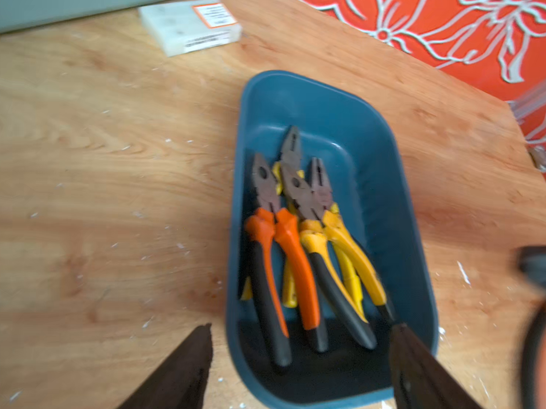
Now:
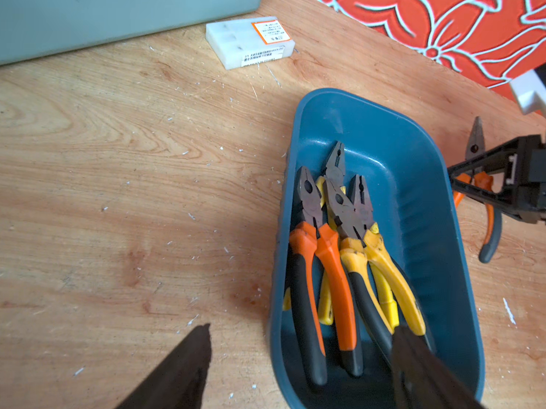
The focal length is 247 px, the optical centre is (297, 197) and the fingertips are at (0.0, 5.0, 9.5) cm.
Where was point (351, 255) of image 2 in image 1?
[311, 236]
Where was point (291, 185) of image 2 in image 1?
[240, 172]
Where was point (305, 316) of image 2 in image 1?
[265, 302]
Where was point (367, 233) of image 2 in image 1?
[326, 213]
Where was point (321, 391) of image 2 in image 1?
[285, 372]
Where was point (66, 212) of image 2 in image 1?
out of view
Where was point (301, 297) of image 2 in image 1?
[260, 284]
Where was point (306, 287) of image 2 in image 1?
[265, 274]
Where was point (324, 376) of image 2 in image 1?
[288, 357]
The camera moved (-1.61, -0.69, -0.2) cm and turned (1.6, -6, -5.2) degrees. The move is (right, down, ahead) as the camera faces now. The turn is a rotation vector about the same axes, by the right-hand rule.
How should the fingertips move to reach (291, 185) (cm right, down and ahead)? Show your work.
In image 1: (240, 172)
Lens distortion: small
Corrected for the turn = (240, 172) rotated by (-1.6, 6, 5.2) degrees = (269, 176)
Parallax in x = 269 − 291 = -22 px
Pixels from centre = 269 − 297 = -28 px
Depth = (focal length × move right − pixels from centre × move ahead) / parallax = (247 × (-1.61) − (-28) × (-0.2)) / (-22) = (-397.67 − 5.6) / (-22) = -403.27 / (-22) = 18.3 cm
Right of the camera = (x − centre x) × depth / focal length = (291 − 297) × 18.3 / 247 = -0.4 cm
Down from the camera = (y − centre y) × depth / focal length = (185 − 197) × 18.3 / 247 = -0.9 cm
Offset = (right, down, depth) − fingertips = (-0.4, -0.9, 18.3) − (0.0, 5.0, 9.5) = (-0.4, -5.9, 8.8) cm
Would the fingertips close on that exact spot? no
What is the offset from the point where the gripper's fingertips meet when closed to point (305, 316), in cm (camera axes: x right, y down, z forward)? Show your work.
In image 1: (265, 302)
Lens distortion: small
Corrected for the turn = (265, 302) rotated by (-1.6, 6, 5.2) degrees = (281, 307)
Parallax in x = 281 − 305 = -24 px
Pixels from centre = 281 − 297 = -16 px
Depth = (focal length × move right − pixels from centre × move ahead) / parallax = (247 × (-1.61) − (-16) × (-0.2)) / (-24) = (-397.67 − 3.2) / (-24) = -400.87 / (-24) = 16.7 cm
Right of the camera ≈ 0.5 cm
Down from the camera ≈ 7.6 cm
Offset = (right, down, depth) − fingertips = (0.5, 7.6, 16.7) − (0.0, 5.0, 9.5) = (0.5, 2.6, 7.2) cm
Would the fingertips close on that exact spot? no
